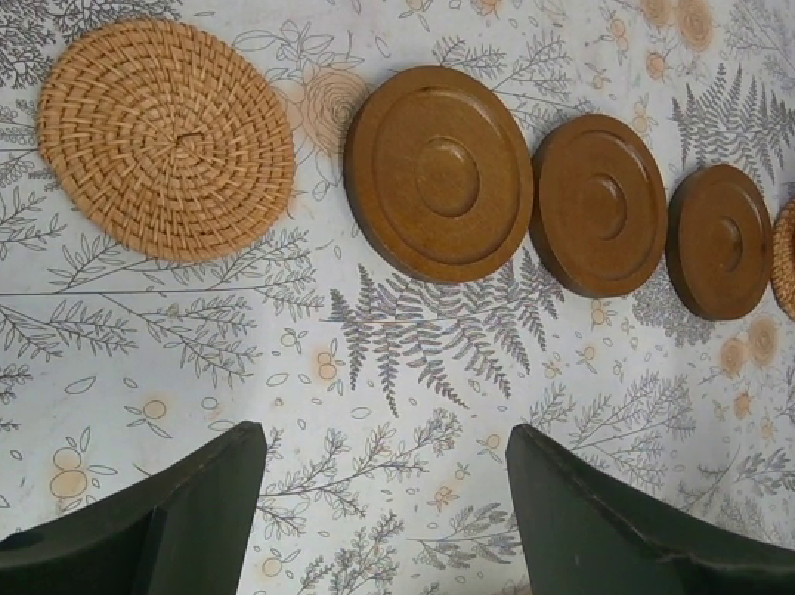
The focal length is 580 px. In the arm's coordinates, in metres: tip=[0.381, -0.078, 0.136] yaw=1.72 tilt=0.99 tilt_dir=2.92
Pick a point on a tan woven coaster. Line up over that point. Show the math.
Tan woven coaster: at (166, 139)
Where the gripper would land: (255, 408)
Offset right in the picture ≈ -0.040 m
Offset up in the picture ≈ 0.111 m
Picture right, in the arm's axes = (cos(yaw), sin(yaw)) = (cos(1.72), sin(1.72)) = (-0.149, 0.989)
Picture up, in the arm's axes = (-sin(yaw), cos(yaw)) = (-0.989, -0.149)
Move = offset right × picture right + offset up × picture up = -0.040 × (-0.149, 0.989) + 0.111 × (-0.989, -0.149) = (-0.104, -0.056) m
Goal = tip + move = (0.381, -0.078) + (-0.104, -0.056) = (0.277, -0.134) m
Distance to move = √((-0.104)² + (-0.056)²) = 0.118 m
Lined up before moving (within 0.02 m)? 0.118 ≥ 0.02, so no
